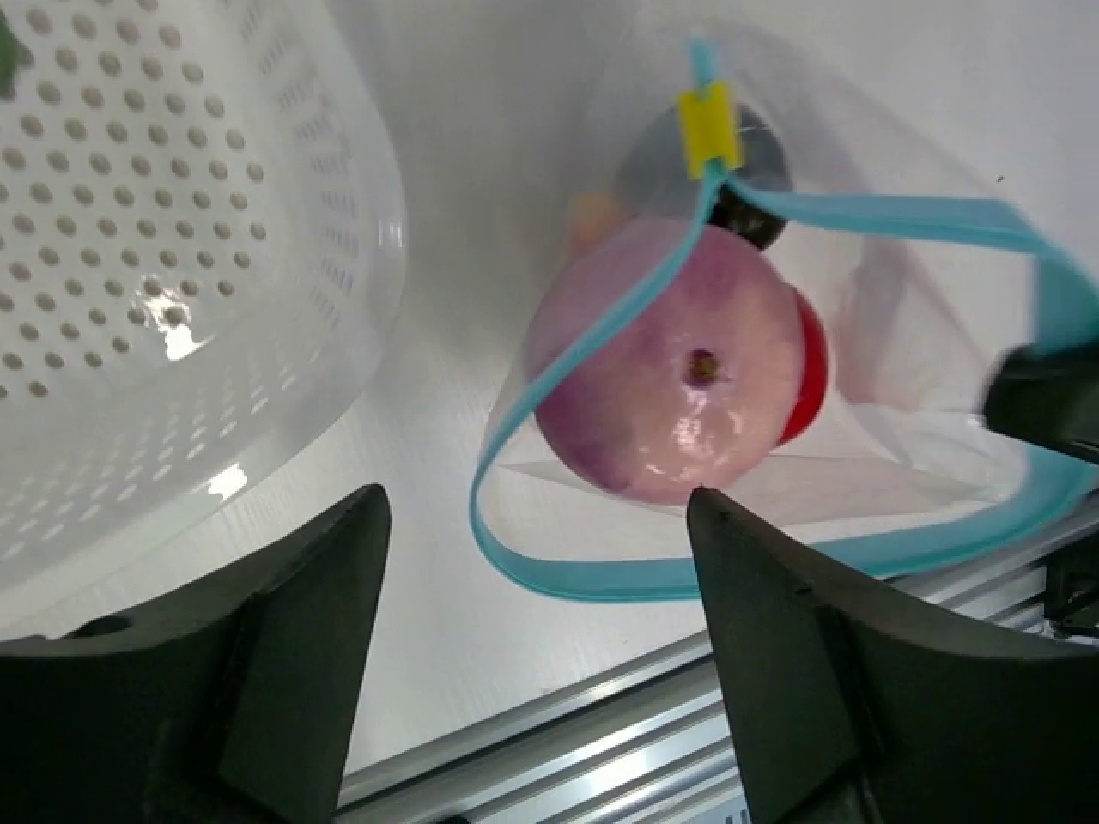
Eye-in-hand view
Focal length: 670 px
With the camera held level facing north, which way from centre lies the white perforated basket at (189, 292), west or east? West
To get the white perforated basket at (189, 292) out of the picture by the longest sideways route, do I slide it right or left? Right
